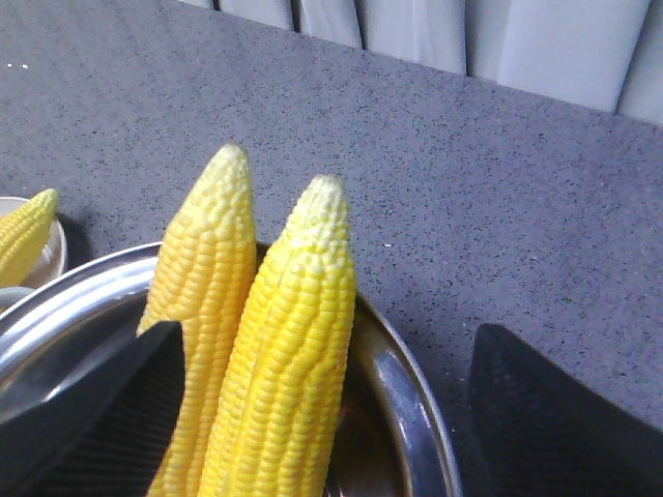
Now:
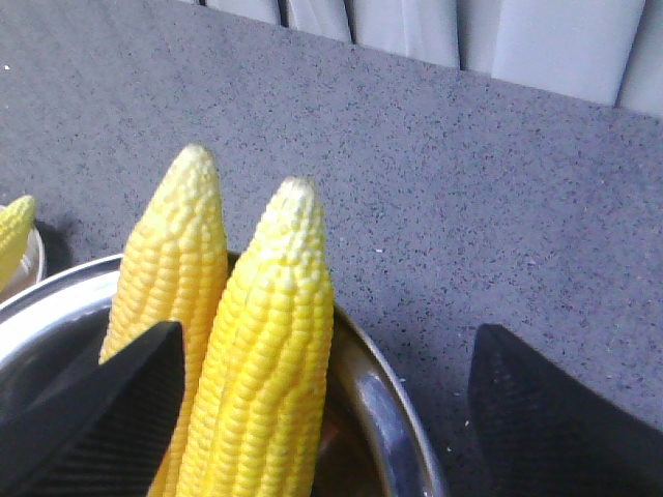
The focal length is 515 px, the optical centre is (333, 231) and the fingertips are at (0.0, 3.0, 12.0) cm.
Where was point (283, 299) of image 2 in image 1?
[312, 282]
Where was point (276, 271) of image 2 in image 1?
[306, 258]
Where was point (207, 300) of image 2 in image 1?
[239, 284]
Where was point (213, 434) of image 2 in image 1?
[245, 404]
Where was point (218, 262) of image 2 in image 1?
[249, 250]
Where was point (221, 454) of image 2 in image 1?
[251, 421]
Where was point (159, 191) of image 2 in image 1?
[197, 185]
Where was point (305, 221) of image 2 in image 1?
[333, 213]
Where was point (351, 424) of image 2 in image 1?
[366, 398]
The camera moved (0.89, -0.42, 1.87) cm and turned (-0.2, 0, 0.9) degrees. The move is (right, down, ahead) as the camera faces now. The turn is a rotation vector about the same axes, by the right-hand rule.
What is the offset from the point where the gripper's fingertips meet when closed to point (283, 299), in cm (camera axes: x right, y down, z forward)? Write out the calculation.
In image 1: (312, 282)
Lens distortion: small
Corrected for the turn = (312, 282) rotated by (0.2, 0, -0.9) degrees = (313, 281)
Parallax in x = 313 - 283 = 30 px
Pixels from centre = 313 - 333 = -20 px
Depth = (focal length * move right - pixels from centre * move ahead) / parallax = (515 * 0.89 - (-20) * 1.87) / 30 = (458.35 - (-37.4)) / 30 = 495.75 / 30 = 16.5 cm
Right of the camera = (x - centre x) * depth / focal length = (283 - 333) * 16.5 / 515 = -1.6 cm
Down from the camera = (y - centre y) * depth / focal length = (299 - 231) * 16.5 / 515 = 2.2 cm
Offset = (right, down, depth) - fingertips = (-1.6, 2.2, 16.5) - (0.0, 3.0, 12.0) = (-1.6, -0.8, 4.5) cm
Is that point where the fingertips would close? no
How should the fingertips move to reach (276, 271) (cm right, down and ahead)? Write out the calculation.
In image 1: (306, 258)
Lens distortion: small
Corrected for the turn = (306, 258) rotated by (0.2, 0, -0.9) degrees = (306, 257)
Parallax in x = 306 - 276 = 30 px
Pixels from centre = 306 - 333 = -27 px
Depth = (focal length * move right - pixels from centre * move ahead) / parallax = (515 * 0.89 - (-27) * 1.87) / 30 = (458.35 - (-50.49)) / 30 = 508.84 / 30 = 17.0 cm
Right of the camera = (x - centre x) * depth / focal length = (276 - 333) * 17.0 / 515 = -1.9 cm
Down from the camera = (y - centre y) * depth / focal length = (271 - 231) * 17.0 / 515 = 1.3 cm
Offset = (right, down, depth) - fingertips = (-1.9, 1.3, 17.0) - (0.0, 3.0, 12.0) = (-1.9, -1.7, 5.0) cm
Is that point where the fingertips would close? no
